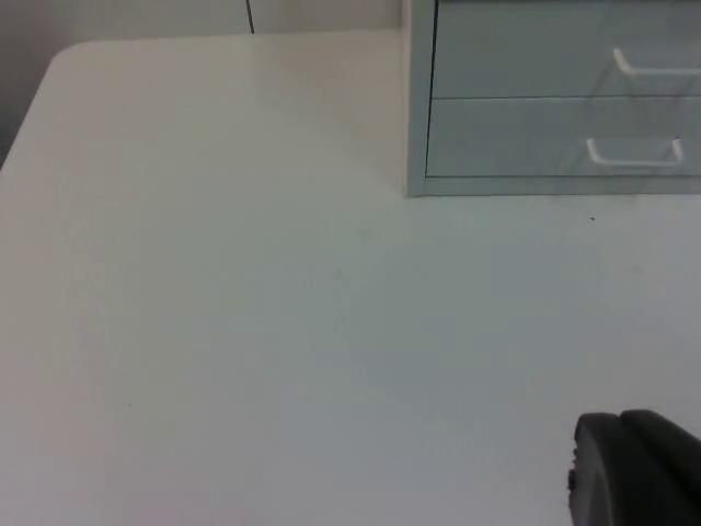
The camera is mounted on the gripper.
Which one is less deep in the scene, the point at (330, 78) or the point at (391, 387)?
1: the point at (330, 78) 2: the point at (391, 387)
2: the point at (391, 387)
Which one is less deep in the scene, the point at (471, 396) or the point at (211, 86)?
1: the point at (471, 396) 2: the point at (211, 86)
1: the point at (471, 396)
Which one is less deep in the scene, the point at (89, 145) or the point at (413, 117)?
1: the point at (413, 117) 2: the point at (89, 145)
1: the point at (413, 117)
What's the range from the camera to the point at (668, 153)?
1: 533 mm 2: 748 mm
1: 533 mm
If I drew a straight line from the point at (471, 396) to the point at (668, 153), how long would it be?
1: 145 mm 2: 259 mm
2: 259 mm
If you stretched a string from the point at (89, 145) straight to the point at (330, 78), how long would it be?
1: 540 mm 2: 247 mm
2: 247 mm
